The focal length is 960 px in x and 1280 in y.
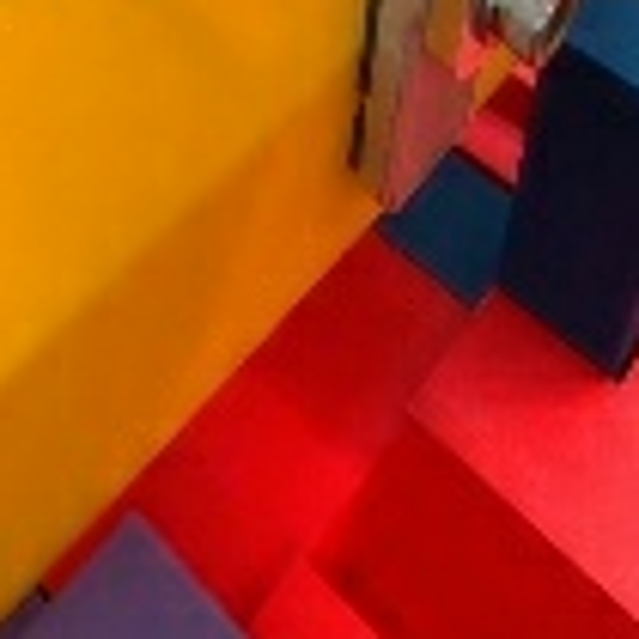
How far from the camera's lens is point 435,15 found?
11.2cm

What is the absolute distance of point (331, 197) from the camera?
5.39 inches

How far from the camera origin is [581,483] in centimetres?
19.7

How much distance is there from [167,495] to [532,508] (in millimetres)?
74

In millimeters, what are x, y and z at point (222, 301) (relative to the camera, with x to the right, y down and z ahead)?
(-13, -2, 124)

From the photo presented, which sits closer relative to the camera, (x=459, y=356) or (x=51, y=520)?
(x=51, y=520)

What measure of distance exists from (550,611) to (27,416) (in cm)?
13.2

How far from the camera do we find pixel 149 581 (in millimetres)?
122

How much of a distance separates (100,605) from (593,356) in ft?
0.410

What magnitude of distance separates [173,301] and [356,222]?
0.141 feet

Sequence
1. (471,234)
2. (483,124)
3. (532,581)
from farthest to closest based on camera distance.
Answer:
(483,124) > (471,234) > (532,581)

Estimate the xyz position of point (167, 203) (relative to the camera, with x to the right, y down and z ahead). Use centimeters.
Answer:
(-1.7, -1.0, 10.7)

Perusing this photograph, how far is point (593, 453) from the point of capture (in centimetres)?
20.0

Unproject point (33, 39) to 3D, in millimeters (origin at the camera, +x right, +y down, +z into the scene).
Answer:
(-36, -26, 116)

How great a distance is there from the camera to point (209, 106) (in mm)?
114

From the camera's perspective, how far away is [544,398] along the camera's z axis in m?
0.206

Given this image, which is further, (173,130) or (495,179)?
(495,179)

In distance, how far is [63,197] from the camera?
0.105 metres

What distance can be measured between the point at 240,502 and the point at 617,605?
7.4cm

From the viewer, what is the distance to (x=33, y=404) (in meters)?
0.099

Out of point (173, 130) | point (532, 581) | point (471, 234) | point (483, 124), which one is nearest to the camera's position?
point (173, 130)

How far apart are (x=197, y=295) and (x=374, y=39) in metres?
0.033
